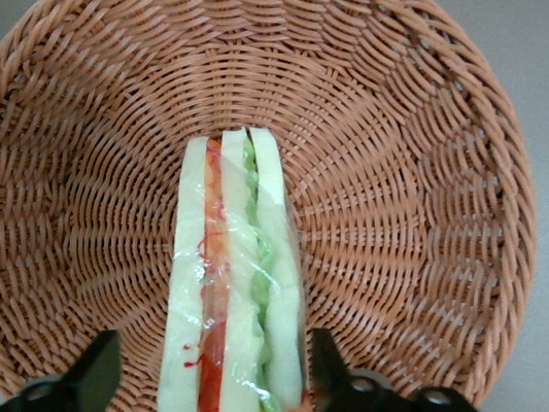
Q: 100 mm — is the surface at (x=393, y=193) closer than that to the camera?
A: no
Q: Let me know the depth of the sandwich at (x=214, y=393). Reply in plain English.
A: The sandwich at (x=214, y=393) sits about 123 mm away.
Q: Distance of the sandwich at (x=214, y=393) relative to the surface at (x=390, y=102)? Reply in plain English.
A: The distance is about 169 mm.
Q: Say how far the surface at (x=395, y=89) is from the surface at (x=543, y=240). Reply in plain English.
A: I'd say 126 mm.
Q: Of the surface at (x=505, y=103) and the surface at (x=395, y=89), which sits deeper in the scene? Reply in plain English.
A: I'd go with the surface at (x=395, y=89).
